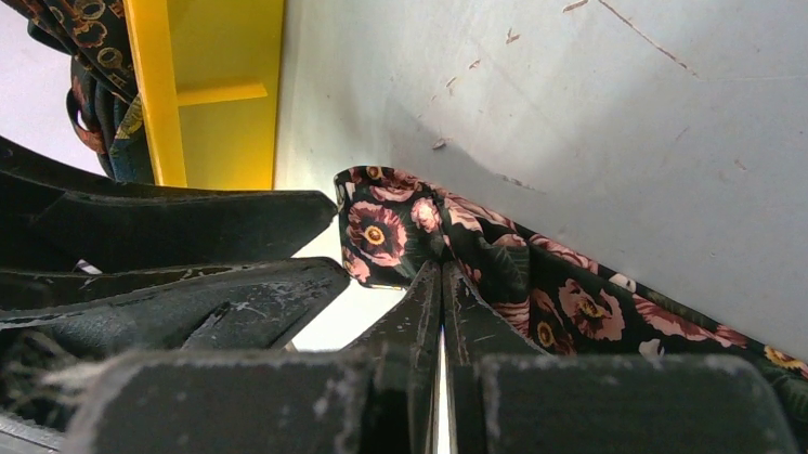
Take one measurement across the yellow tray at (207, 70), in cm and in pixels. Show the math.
Actual size ≈ 6.2 cm
Endpoints: (137, 70), (278, 70)
Apparent size = 278 - 137 = 141 px
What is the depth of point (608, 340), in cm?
10.6
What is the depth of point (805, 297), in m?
0.083
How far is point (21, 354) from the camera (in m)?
0.122
